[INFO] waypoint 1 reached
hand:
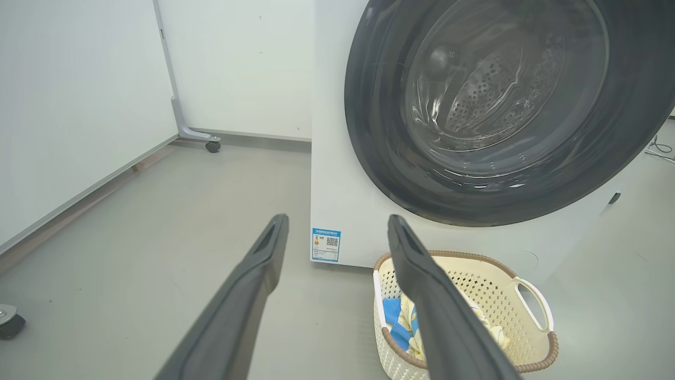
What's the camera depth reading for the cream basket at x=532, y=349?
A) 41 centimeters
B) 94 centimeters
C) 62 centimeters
A
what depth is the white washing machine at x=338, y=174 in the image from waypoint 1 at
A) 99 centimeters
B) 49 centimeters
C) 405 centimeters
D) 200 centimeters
B
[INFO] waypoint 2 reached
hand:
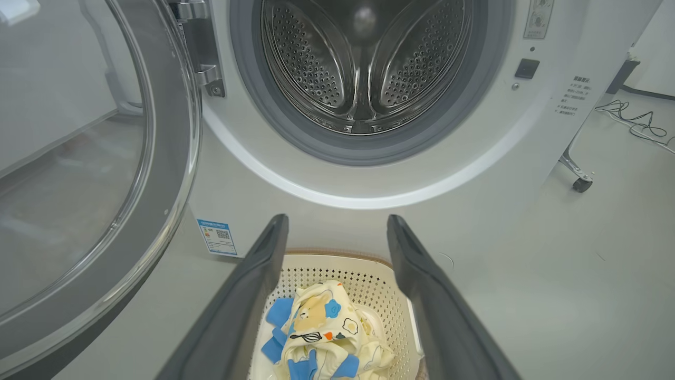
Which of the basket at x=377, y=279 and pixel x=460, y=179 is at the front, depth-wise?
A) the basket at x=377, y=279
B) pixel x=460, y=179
B
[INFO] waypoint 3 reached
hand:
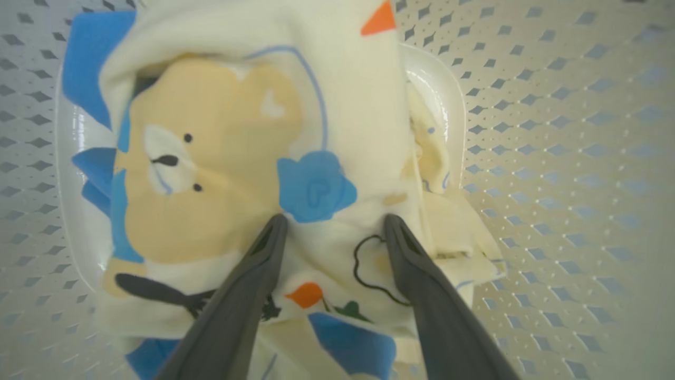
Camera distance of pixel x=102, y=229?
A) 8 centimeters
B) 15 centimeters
B
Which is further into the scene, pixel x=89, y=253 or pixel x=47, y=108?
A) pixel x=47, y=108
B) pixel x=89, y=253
B
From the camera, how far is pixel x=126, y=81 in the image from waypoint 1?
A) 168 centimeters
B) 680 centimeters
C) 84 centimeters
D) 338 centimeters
C
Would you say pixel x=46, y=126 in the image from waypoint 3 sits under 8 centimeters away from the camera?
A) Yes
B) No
B
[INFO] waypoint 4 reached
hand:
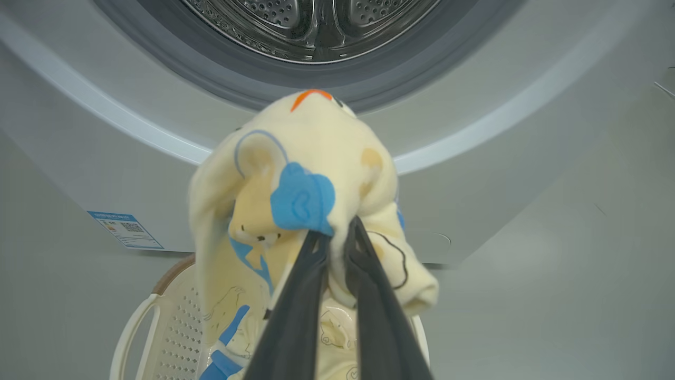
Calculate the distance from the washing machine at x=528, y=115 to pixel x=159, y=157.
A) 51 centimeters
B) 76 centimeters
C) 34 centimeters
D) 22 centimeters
C
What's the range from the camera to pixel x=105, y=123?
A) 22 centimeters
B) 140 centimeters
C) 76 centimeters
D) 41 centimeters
A
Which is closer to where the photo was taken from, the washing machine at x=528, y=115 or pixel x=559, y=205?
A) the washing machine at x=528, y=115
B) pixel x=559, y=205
A
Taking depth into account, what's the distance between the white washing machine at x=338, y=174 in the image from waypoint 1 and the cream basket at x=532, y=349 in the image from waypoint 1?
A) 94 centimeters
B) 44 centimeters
B
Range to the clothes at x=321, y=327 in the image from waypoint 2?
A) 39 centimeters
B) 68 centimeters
A
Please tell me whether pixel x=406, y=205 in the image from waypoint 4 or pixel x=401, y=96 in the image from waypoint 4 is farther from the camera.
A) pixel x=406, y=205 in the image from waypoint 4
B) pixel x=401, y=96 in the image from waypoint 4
A
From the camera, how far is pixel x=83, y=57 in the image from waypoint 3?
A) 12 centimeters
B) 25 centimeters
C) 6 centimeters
A
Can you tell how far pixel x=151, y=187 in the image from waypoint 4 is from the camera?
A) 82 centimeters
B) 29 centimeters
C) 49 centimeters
B
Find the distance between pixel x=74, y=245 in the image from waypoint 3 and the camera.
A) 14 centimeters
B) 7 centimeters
A
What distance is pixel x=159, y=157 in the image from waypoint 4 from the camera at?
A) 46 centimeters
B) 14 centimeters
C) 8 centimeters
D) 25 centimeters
D
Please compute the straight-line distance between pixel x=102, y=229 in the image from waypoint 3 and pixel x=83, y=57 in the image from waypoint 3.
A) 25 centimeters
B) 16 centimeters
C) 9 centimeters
C
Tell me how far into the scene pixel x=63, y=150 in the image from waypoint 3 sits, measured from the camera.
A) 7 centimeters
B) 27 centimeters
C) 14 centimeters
C
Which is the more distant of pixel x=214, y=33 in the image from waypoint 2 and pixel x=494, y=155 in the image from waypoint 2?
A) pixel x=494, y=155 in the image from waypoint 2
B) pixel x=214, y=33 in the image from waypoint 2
A
